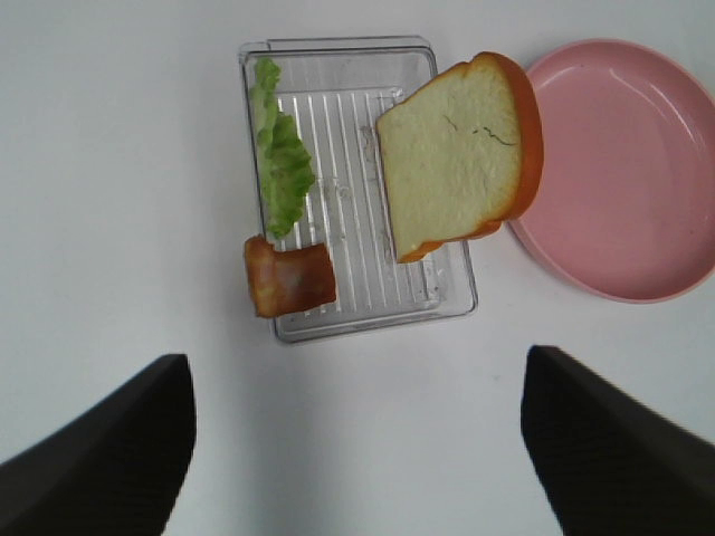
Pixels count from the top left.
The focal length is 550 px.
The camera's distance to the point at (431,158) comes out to 14 inches.
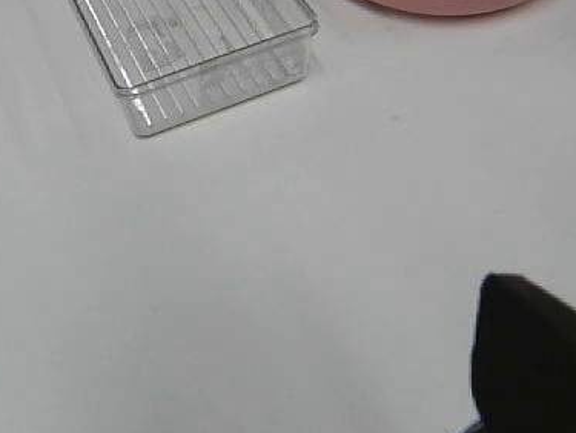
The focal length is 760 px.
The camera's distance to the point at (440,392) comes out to 15 inches.
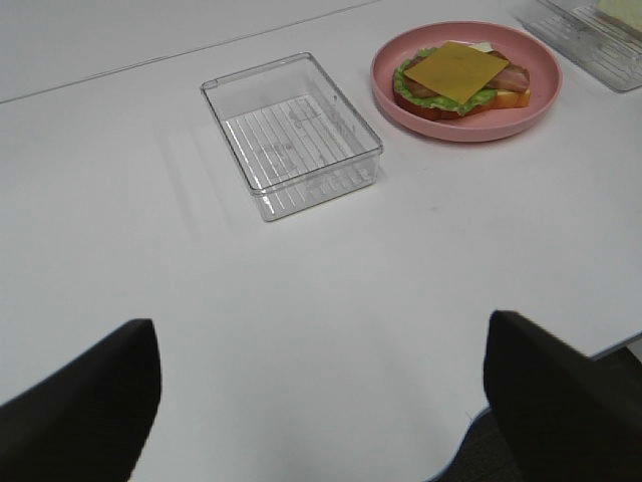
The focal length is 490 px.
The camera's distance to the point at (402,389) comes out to 14 inches.
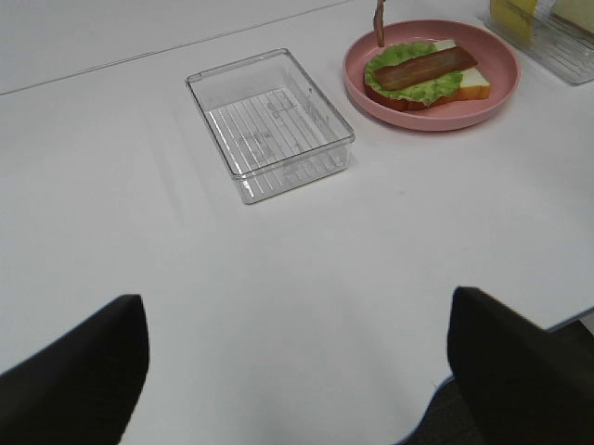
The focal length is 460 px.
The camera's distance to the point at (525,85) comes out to 23 inches.
